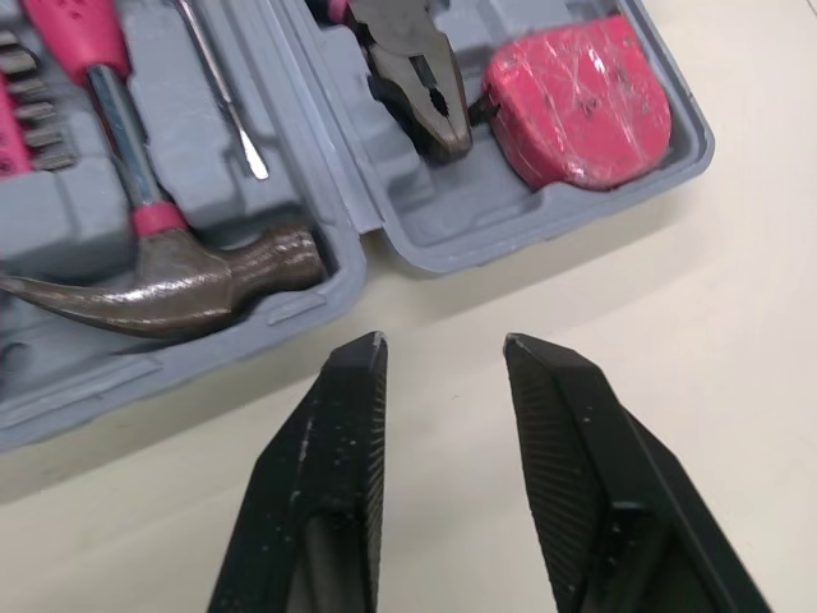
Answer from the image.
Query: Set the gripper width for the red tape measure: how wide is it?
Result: 0.06 meters.
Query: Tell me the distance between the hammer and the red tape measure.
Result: 0.13 meters.
